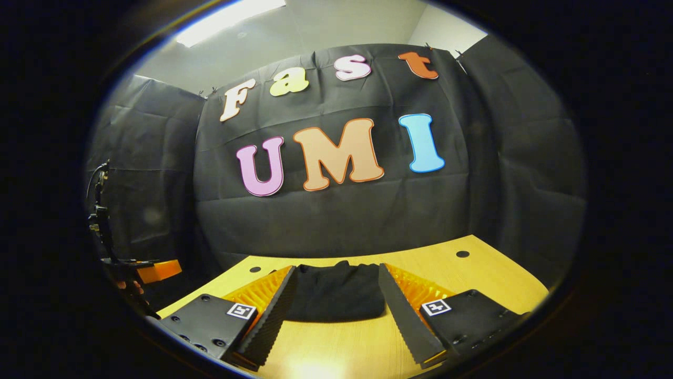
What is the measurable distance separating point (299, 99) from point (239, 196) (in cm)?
64.6

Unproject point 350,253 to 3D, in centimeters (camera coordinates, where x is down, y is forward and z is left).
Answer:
(24.2, 75.6, -8.6)

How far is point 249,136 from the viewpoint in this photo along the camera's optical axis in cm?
77.4

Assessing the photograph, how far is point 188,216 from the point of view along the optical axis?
797 mm

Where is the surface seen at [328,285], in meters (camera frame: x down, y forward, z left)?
(0.279, 0.491, 0.011)

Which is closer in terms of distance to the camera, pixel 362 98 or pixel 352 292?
pixel 352 292

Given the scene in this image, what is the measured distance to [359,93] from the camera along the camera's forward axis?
2.160 feet

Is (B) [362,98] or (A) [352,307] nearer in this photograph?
(A) [352,307]

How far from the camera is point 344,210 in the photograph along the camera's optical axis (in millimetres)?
735

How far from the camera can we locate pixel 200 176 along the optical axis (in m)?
0.85

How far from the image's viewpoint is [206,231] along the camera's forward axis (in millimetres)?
874

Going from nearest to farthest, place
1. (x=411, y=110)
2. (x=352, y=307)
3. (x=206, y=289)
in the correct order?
(x=352, y=307), (x=206, y=289), (x=411, y=110)

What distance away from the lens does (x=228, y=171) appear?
808 mm

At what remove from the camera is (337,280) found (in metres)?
0.51

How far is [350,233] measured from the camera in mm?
744

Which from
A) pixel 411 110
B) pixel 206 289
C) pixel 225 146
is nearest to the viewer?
pixel 206 289

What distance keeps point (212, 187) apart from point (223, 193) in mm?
111

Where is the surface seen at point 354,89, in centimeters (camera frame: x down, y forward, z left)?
(-64.0, 66.2, -11.0)

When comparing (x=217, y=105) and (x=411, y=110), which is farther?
(x=217, y=105)

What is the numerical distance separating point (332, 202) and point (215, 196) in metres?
0.68

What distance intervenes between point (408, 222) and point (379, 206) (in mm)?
153

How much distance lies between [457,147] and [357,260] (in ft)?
2.50

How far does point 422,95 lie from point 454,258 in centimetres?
88.1
